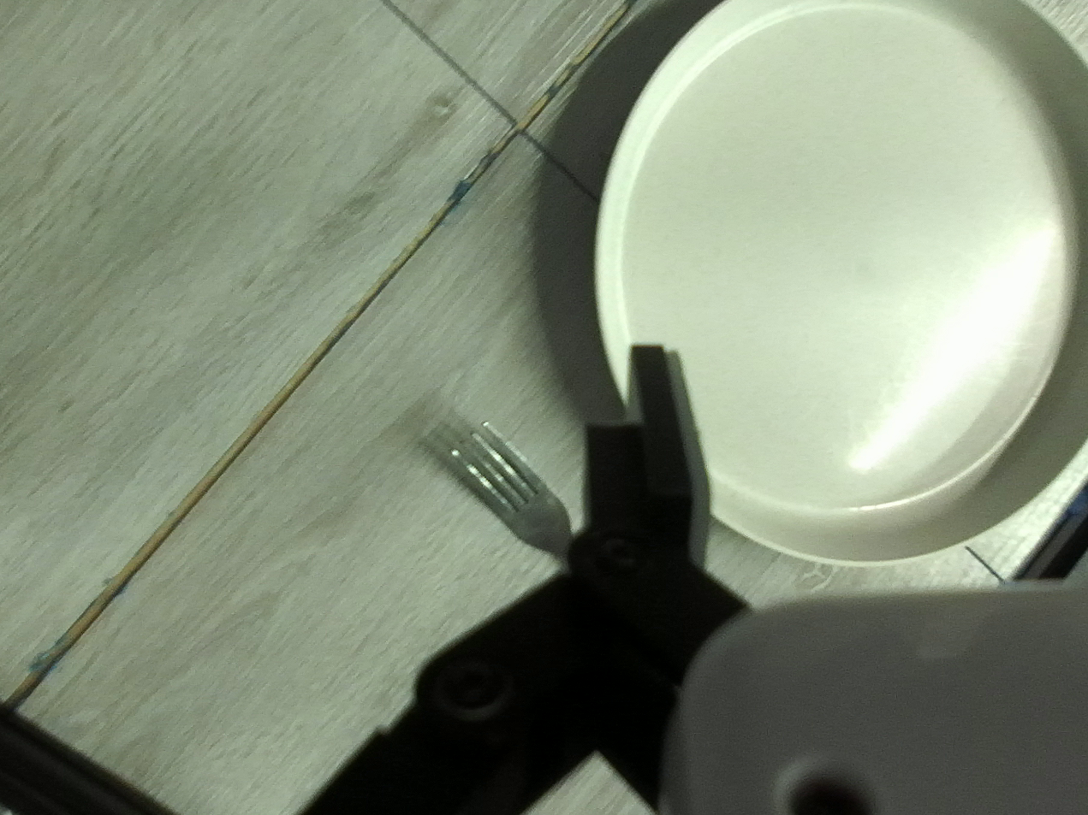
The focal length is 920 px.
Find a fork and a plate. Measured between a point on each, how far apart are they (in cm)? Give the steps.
Fork: at (483, 461), depth: about 37.1 cm
Plate: at (871, 236), depth: about 39.9 cm
Difference across the image: about 19.1 cm
Depth difference = 39.9 - 37.1 = 2.8 cm
Total distance = sqrt(difference across the image^2 + depth difference^2) = sqrt(19.1^2 + 2.8^2) = 19.3 cm
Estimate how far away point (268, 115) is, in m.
0.34
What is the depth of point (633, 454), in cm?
12.8
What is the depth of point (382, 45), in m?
0.35
